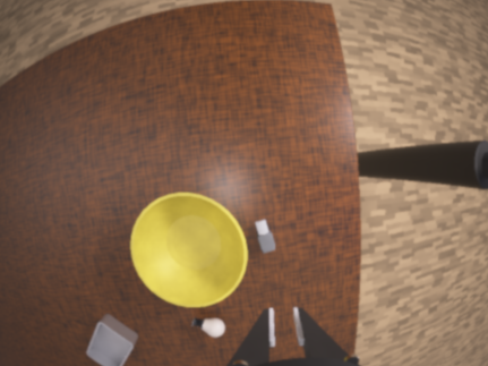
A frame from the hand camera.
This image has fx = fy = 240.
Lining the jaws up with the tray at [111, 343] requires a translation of 25.5 cm to the left and 16.3 cm down.
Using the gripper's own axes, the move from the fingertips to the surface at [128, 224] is 17.9 cm to the left, 2.7 cm up and 13.0 cm forward.
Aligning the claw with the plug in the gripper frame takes 1.1 cm to the left and 1.2 cm up.
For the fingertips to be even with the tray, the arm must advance 12.5 cm.
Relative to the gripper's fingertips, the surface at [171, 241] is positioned 12.2 cm to the left, 0.6 cm up and 13.4 cm forward.
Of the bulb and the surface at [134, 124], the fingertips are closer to the bulb.
